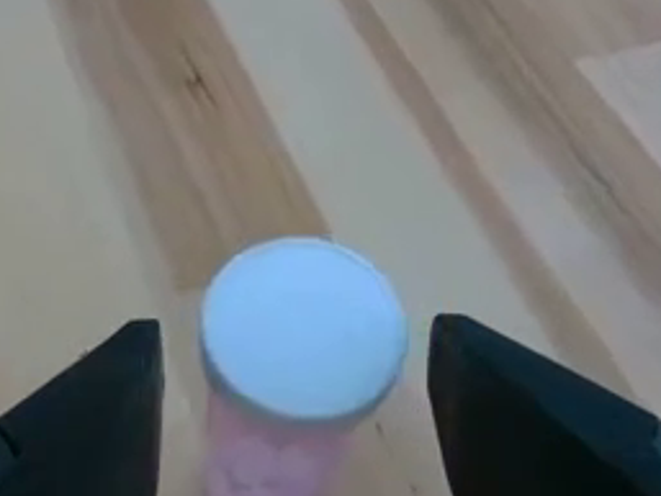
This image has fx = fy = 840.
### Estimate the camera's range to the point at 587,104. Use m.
That's 0.229 m.

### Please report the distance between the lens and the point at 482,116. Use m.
It's roughly 0.221 m from the lens.

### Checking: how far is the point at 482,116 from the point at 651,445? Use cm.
Close to 15.5 cm.

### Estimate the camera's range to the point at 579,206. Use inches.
8.2 in from the camera.

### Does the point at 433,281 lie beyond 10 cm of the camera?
Yes.

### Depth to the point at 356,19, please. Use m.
About 0.235 m.

